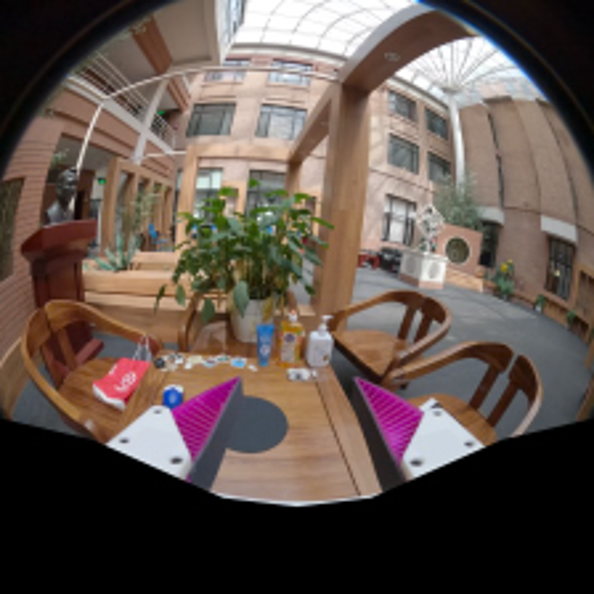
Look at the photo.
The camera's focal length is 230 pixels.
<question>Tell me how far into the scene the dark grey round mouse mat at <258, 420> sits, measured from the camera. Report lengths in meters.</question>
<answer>In camera coordinates, the dark grey round mouse mat at <258, 420> has a depth of 0.56 meters.</answer>
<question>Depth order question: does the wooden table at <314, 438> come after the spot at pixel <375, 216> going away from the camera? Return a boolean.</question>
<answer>false</answer>
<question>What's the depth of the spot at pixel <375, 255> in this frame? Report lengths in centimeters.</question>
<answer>The spot at pixel <375, 255> appears at a camera distance of 695 centimeters.</answer>
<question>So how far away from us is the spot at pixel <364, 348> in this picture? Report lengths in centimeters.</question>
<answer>The camera sees the spot at pixel <364, 348> at a depth of 137 centimeters.</answer>
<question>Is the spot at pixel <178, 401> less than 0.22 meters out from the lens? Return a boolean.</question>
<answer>false</answer>
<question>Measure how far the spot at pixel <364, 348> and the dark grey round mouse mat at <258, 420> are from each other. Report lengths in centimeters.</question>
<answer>The estimated distance from the dark grey round mouse mat at <258, 420> to the spot at pixel <364, 348> is 96 centimeters.</answer>
